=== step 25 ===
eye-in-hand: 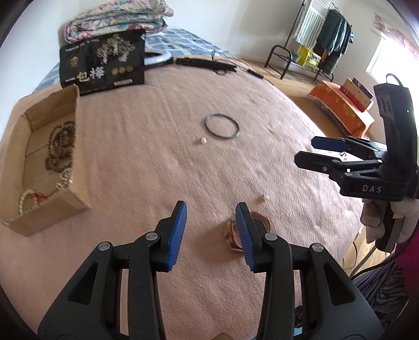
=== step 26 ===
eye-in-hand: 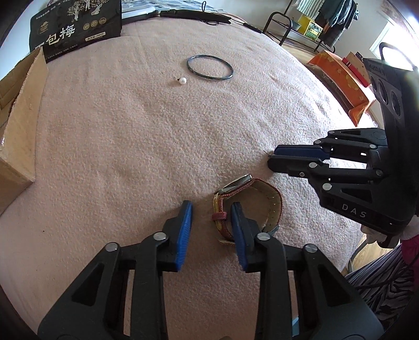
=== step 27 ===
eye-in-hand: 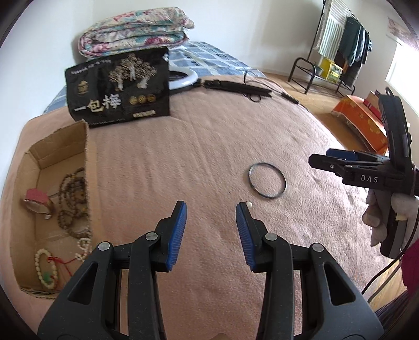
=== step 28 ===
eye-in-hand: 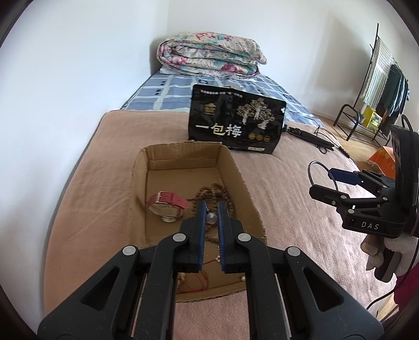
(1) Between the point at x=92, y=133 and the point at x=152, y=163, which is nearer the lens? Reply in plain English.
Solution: The point at x=152, y=163.
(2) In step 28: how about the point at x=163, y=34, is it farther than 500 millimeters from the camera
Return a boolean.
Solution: true
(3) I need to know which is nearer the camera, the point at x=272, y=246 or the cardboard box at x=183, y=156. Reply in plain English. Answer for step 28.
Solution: The point at x=272, y=246, I think.
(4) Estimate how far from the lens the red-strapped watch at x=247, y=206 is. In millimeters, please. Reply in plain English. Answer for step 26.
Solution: Close to 133 millimeters.
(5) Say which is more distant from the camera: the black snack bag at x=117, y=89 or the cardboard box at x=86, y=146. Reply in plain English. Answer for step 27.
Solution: That would be the black snack bag.
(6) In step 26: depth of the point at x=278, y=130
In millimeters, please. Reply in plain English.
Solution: Estimated at 182 millimeters.
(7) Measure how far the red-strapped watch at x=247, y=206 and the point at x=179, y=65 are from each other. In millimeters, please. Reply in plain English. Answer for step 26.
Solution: Around 201 millimeters.
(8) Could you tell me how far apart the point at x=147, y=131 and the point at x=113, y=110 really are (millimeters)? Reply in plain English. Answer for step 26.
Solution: My estimate is 51 millimeters.
